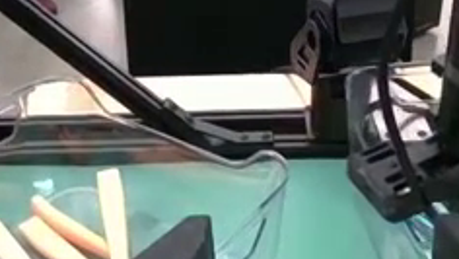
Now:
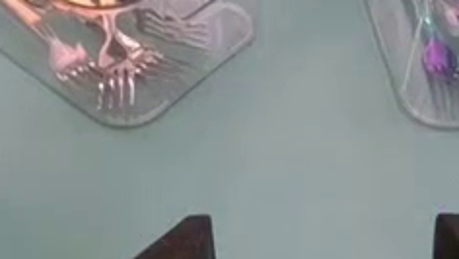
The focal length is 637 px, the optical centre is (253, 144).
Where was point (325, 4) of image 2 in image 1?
[336, 257]
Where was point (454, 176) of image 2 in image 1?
out of view
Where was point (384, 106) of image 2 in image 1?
out of view
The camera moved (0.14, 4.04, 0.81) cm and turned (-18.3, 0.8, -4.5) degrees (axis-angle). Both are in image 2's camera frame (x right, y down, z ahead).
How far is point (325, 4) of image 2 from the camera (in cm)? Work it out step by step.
Match in image 1: (336, 257)
Lens distortion: small
Without the rotation = (336, 257) rotated by (18.3, -0.8, 4.5) degrees = (325, 58)
Disparity in y = 58 - 4 = 54 px
Pixels from centre = 58 - 144 = -86 px
Depth = (focal length * move down - pixels from centre * move ahead) / disparity = (637 * 4.04 - (-86) * 0.81) / 54 = (2573.48 - (-69.66)) / 54 = 2643.14 / 54 = 48.9 cm
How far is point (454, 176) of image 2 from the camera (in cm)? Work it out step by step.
Match in image 1: out of view, so can't triangulate
Estimated depth ~ 39.4 cm
